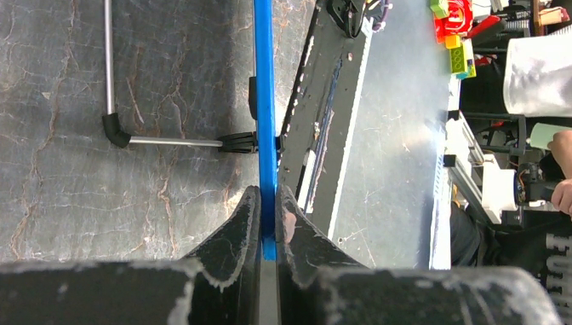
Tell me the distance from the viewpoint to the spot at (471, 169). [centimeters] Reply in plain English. From where the picture was taken, the spot at (471, 169) is about 94 centimeters away.
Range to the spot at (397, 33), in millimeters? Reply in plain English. The spot at (397, 33) appears at a camera distance of 648 millimeters.
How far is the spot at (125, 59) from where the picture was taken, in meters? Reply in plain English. From where the picture was taken, the spot at (125, 59) is about 0.26 meters away.
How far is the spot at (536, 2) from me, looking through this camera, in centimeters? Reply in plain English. The distance between the lens and the spot at (536, 2) is 269 centimeters.
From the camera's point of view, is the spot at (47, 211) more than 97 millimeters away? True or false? True.
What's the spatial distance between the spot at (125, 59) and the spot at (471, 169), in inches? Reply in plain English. Going straight from the spot at (125, 59) to the spot at (471, 169) covers 35 inches.
